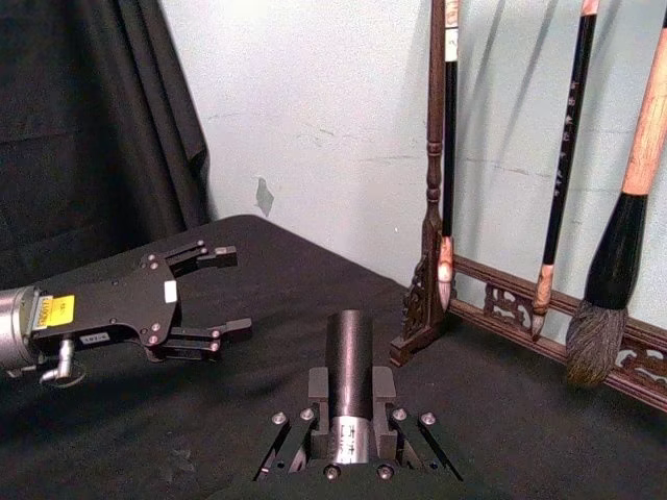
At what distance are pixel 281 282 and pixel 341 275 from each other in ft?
0.27

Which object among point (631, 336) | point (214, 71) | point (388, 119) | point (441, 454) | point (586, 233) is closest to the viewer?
point (441, 454)

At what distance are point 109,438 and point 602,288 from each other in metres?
0.40

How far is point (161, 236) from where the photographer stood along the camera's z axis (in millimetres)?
937

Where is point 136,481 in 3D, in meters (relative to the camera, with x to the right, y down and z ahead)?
(-0.152, 0.181, 0.317)

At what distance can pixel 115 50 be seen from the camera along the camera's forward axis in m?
0.77

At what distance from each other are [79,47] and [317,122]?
0.56 metres

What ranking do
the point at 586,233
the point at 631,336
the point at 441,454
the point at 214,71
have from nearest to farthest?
the point at 441,454, the point at 631,336, the point at 586,233, the point at 214,71

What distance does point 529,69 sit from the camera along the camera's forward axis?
314 mm

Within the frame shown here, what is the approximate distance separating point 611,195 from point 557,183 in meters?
0.08

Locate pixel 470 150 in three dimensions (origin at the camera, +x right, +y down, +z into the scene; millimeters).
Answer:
(130, -93, 381)

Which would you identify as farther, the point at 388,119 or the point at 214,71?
the point at 214,71

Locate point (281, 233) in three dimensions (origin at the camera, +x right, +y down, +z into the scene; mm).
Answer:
(-84, -28, 705)

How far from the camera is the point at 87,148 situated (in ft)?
2.71

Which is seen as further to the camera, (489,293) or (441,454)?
(489,293)

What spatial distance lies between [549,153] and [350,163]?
0.25 meters

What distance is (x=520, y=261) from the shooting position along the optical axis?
15.05 inches

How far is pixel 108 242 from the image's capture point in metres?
0.90

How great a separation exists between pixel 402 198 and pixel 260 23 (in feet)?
1.08

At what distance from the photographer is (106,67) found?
2.586 feet

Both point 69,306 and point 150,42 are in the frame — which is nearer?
point 69,306

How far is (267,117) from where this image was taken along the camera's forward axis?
646 mm

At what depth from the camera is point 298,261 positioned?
0.61 m
